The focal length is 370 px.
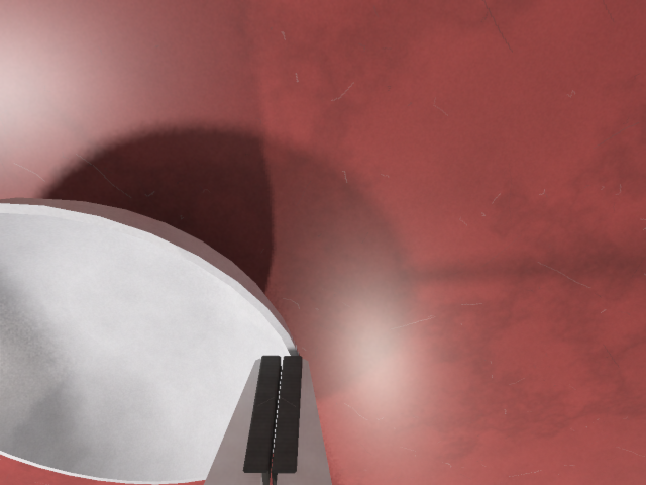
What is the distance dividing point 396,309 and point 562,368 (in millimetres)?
105

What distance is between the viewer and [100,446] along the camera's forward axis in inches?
7.48

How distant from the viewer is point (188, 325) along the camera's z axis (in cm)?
17.9

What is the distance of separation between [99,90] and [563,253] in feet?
0.617

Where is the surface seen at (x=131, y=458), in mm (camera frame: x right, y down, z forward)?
(-98, 110, 191)

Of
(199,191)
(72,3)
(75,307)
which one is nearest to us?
(72,3)

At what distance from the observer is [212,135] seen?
13.1 cm

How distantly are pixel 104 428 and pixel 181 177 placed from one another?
144 mm

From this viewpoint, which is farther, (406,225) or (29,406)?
(29,406)

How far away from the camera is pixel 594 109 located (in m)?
0.126

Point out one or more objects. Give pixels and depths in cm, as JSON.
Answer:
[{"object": "bowl", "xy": [121, 343], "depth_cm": 18.6}]

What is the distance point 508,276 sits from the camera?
0.167 metres

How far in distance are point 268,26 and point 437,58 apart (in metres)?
0.053

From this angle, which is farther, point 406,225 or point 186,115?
point 406,225

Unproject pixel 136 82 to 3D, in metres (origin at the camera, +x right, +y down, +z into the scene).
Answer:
(-0.060, -0.052, 0.122)

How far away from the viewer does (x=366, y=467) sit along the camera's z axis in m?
0.265

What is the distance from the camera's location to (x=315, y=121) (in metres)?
0.129

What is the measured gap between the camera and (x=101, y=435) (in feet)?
0.628
